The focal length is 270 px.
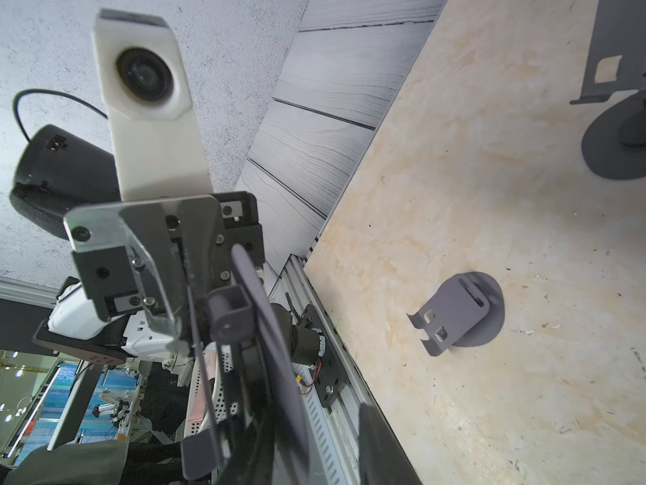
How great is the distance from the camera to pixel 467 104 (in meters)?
0.416

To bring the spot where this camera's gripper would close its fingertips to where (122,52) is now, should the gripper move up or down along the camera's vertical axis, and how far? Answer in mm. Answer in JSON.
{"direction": "up", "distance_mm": 126}

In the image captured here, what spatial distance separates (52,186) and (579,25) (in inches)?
20.40

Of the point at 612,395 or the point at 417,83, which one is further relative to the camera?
the point at 417,83

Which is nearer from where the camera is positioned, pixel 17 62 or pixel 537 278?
pixel 537 278

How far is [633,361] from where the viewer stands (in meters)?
0.201

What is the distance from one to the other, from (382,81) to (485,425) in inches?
24.47

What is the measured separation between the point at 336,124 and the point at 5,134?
2.007ft

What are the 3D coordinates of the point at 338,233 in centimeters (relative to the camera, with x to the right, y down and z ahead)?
(3.2, -1.5, 58.8)

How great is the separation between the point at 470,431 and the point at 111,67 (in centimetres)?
37.1

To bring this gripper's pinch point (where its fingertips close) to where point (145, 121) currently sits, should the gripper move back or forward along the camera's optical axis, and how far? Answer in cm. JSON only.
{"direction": "forward", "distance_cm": 3.5}

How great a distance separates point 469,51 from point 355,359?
1.612 ft

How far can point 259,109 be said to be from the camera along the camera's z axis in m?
0.585

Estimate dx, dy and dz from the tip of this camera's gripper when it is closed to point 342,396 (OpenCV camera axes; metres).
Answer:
(0.031, 0.172, 0.328)

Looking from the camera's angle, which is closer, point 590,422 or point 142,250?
point 142,250

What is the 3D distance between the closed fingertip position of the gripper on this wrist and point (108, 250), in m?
0.135

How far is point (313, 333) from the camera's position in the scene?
1.595ft

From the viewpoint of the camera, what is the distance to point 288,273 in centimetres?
71.2

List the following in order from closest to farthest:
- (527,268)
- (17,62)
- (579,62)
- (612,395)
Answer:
1. (612,395)
2. (527,268)
3. (579,62)
4. (17,62)

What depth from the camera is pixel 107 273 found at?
0.149 metres

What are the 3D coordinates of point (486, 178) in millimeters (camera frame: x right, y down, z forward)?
(205, -74, 350)

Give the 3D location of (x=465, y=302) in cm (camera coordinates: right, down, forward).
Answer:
(15.7, 6.2, 30.0)

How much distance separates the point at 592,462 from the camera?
197 millimetres

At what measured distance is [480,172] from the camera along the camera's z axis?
0.360 metres

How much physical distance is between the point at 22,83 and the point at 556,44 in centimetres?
78.8

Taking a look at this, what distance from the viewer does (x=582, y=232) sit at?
0.254 m

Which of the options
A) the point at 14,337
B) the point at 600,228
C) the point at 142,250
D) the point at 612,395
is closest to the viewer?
the point at 142,250
